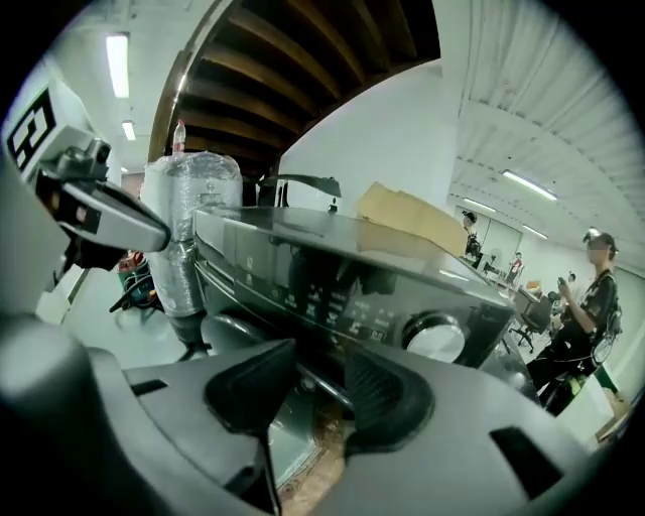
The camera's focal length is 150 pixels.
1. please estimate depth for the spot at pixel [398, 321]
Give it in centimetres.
~13.5 centimetres
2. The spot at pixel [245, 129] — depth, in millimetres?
~1096 millimetres
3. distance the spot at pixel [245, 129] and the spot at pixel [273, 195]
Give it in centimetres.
~82.8 centimetres
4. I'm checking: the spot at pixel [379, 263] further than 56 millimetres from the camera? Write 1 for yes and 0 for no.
1
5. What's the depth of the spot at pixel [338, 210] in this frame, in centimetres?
~130.0 centimetres
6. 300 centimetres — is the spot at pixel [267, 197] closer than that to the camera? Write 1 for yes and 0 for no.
1
